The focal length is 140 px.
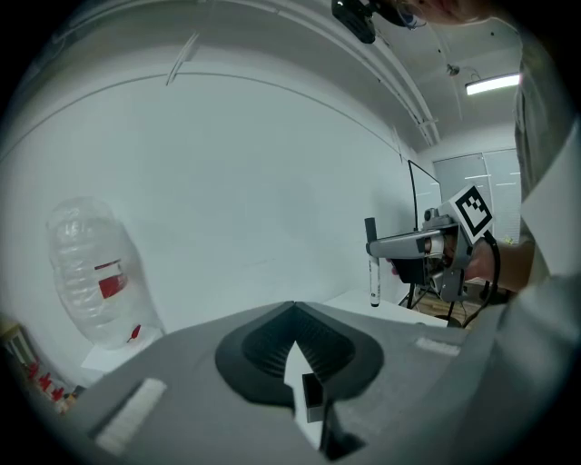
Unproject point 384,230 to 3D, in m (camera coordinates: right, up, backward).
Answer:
(0.865, 0.030, -1.138)

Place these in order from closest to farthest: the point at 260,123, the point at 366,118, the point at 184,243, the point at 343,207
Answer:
the point at 184,243, the point at 260,123, the point at 343,207, the point at 366,118

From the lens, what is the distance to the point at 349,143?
2.960 ft

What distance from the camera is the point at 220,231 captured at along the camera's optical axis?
53.3 cm

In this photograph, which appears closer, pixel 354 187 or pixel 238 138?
pixel 238 138

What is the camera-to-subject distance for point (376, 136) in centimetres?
113.2

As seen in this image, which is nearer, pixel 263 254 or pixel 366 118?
pixel 263 254

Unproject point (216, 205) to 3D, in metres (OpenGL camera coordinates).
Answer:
(-0.313, 0.116, -0.523)

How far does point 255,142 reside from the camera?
586 mm

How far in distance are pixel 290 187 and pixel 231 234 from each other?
1.207ft

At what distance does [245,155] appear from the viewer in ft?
1.864

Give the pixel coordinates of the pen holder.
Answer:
(312, 400)

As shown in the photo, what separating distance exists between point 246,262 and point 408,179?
2277 millimetres

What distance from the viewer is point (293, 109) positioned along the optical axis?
677mm

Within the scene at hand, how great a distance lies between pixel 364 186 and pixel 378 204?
24.2 cm

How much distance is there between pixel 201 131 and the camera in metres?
0.464

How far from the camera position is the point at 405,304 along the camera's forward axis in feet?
4.675

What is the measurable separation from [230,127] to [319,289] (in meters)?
0.990
